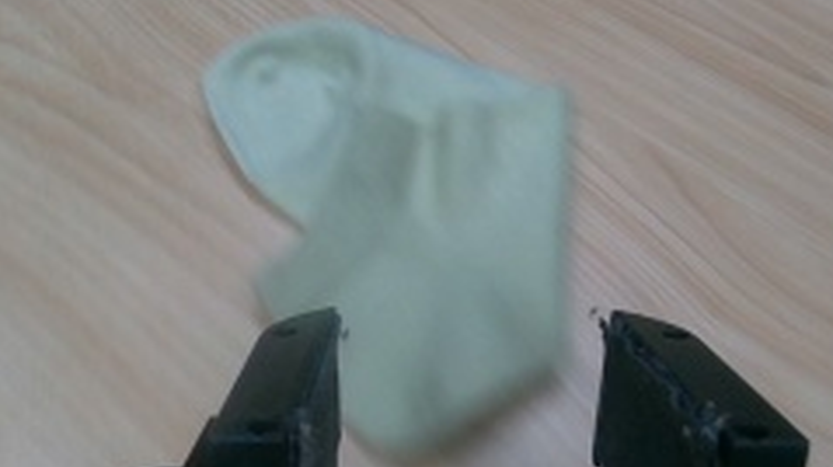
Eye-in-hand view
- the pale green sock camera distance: 0.216 metres
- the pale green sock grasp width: 0.082 metres
